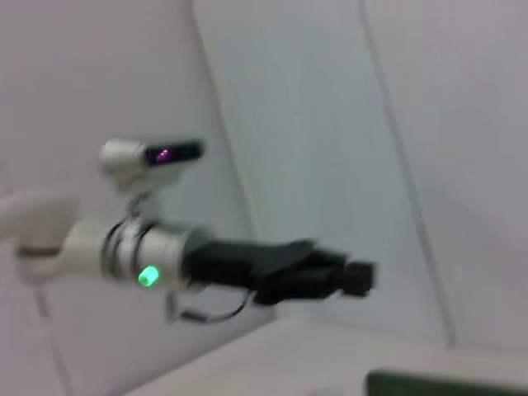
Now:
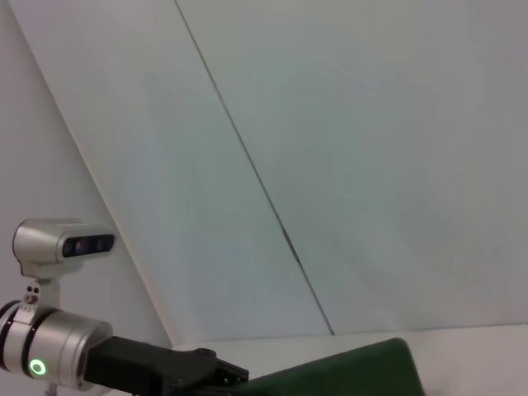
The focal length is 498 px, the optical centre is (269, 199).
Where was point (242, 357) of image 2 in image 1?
[353, 343]
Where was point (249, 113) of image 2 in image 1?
[406, 100]
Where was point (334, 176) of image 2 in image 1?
[492, 180]
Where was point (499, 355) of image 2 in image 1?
out of view
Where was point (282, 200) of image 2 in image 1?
[425, 195]
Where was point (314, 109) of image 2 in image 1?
[484, 105]
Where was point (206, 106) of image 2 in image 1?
[359, 87]
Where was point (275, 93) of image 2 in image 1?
[441, 83]
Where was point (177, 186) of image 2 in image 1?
[312, 162]
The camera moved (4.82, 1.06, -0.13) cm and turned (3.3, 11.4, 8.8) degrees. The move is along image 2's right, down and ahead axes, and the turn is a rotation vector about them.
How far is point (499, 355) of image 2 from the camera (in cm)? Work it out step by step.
In image 1: out of view, so can't triangulate
Estimated depth ≈ 46.5 cm
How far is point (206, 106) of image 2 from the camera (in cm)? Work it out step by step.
In image 1: (359, 87)
Lens distortion: small
With the camera's turn undone = (359, 87) rotated by (-3.3, -11.4, -8.8) degrees = (243, 113)
Parallax in x = 243 − 206 = 37 px
Pixels from centre = 243 − 269 = -26 px
Depth = (focal length × move right − pixels from centre × move ahead) ÷ parallax = (498 × 4.82 − (-26) × (-0.13)) ÷ 37 = (2400.36 − 3.38) ÷ 37 = 2396.98 ÷ 37 = 64.8 cm
